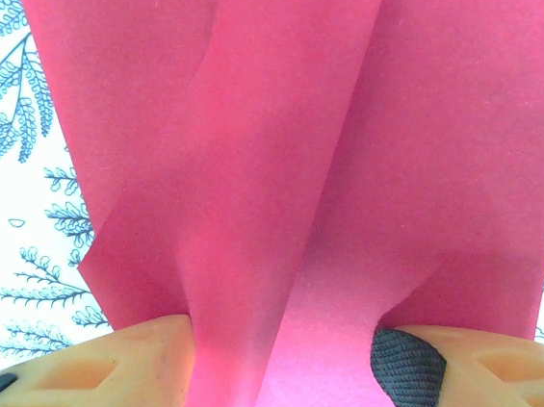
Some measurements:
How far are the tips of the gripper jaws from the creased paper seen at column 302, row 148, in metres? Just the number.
0.049
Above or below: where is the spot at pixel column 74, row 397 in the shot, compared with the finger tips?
below
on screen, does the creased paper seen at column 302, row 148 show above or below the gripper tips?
above
